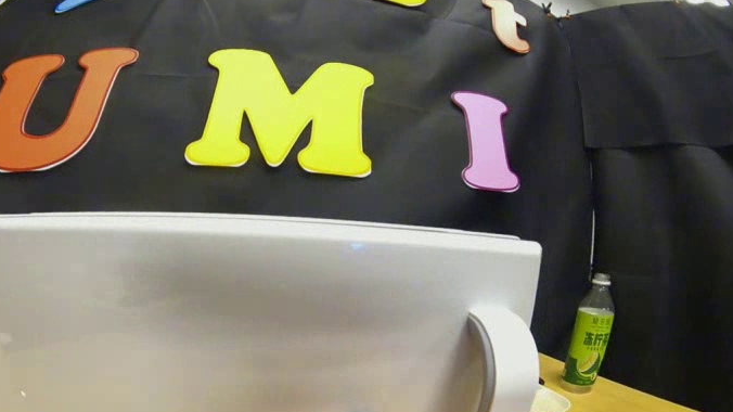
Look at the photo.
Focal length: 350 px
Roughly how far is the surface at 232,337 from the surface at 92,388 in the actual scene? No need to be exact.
~3 inches
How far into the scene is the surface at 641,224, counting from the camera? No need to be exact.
~34 inches
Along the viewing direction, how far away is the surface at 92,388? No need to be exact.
~4 inches
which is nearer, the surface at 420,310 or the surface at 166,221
the surface at 166,221
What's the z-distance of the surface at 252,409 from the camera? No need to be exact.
~4 inches
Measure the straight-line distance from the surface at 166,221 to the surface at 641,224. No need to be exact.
~47 inches
